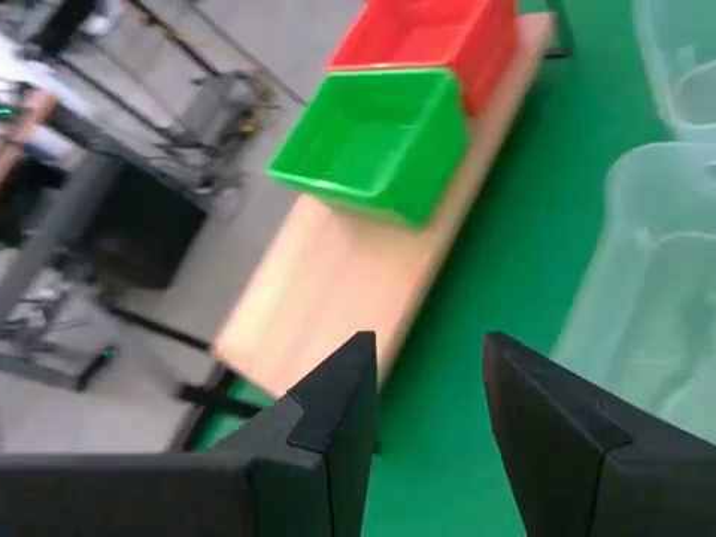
Estimate the true distance between point (x=32, y=30) and point (x=32, y=78). In m, please. Round it. Just the number.
=> 0.4
How far is point (x=91, y=305) located from point (x=588, y=388) in m? Round it. Just the number.
=> 3.4
Which is nearer to us in this shot, point (x=657, y=266) or point (x=32, y=78)?
=> point (x=657, y=266)
Where along the depth axis is point (x=91, y=305), counting from the camera in m? Round it. Just the number.
=> 3.0
Is point (x=713, y=129) nearer than 0.5 m to the camera or not? Yes or no?
=> yes
